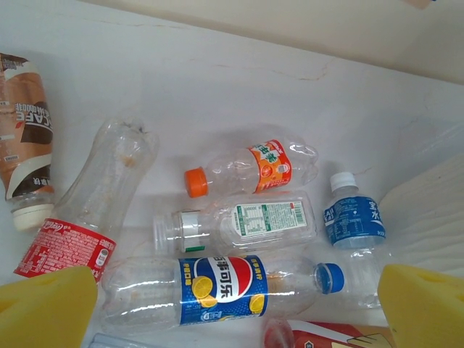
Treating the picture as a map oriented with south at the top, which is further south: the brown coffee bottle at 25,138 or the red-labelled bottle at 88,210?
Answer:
the brown coffee bottle
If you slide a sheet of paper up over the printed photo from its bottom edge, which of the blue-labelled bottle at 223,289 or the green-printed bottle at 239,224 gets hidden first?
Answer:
the blue-labelled bottle
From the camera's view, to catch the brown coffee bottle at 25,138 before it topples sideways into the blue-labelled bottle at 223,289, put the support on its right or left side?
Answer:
right
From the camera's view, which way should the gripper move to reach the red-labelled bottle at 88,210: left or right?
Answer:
left
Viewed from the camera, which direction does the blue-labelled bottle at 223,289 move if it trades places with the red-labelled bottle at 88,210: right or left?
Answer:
left
